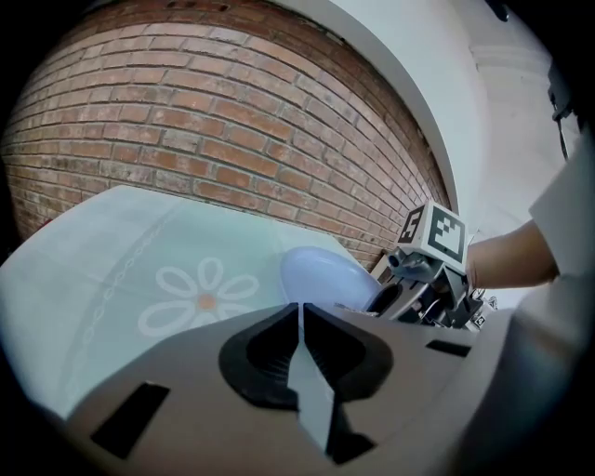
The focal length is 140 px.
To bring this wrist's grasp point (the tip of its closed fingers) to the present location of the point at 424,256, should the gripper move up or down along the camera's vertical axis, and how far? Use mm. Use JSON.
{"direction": "up", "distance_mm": 32}

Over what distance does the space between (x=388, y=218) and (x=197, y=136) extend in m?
0.913

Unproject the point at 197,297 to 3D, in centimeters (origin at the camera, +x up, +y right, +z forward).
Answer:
(-7.3, -12.2, 14.0)

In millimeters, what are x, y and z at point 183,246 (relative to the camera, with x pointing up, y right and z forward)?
(-17, -191, 195)

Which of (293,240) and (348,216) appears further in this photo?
(348,216)

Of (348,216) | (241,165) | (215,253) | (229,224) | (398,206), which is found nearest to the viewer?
(215,253)

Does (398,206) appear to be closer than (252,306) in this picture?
No

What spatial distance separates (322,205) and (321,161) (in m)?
0.164

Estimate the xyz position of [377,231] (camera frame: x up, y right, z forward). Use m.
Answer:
(0.033, 0.453, 0.734)

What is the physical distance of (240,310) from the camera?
153 mm

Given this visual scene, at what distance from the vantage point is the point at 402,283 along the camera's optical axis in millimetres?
147

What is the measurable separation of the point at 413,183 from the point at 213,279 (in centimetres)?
99.9

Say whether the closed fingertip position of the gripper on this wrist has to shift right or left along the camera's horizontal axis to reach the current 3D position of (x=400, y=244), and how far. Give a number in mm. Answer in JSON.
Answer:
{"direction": "right", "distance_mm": 128}

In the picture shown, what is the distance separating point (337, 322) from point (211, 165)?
1.473 feet

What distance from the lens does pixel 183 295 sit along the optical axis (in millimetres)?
132

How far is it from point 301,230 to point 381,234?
55.7 cm

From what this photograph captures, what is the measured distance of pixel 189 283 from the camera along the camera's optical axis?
0.149 m

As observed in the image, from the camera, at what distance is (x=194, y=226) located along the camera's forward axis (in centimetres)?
25.6

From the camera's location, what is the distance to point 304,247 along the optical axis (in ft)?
0.986

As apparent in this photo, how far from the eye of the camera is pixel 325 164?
446 millimetres

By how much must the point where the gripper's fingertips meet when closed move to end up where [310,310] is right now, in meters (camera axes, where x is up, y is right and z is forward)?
(-0.001, 0.001, -0.014)

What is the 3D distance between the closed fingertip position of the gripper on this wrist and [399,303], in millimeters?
100

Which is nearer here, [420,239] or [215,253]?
[420,239]

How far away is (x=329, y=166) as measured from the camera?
1.497ft

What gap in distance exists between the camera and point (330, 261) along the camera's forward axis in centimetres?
33.0

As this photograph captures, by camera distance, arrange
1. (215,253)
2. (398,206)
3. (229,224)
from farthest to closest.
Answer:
(398,206) → (229,224) → (215,253)

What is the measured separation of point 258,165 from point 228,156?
9.1cm
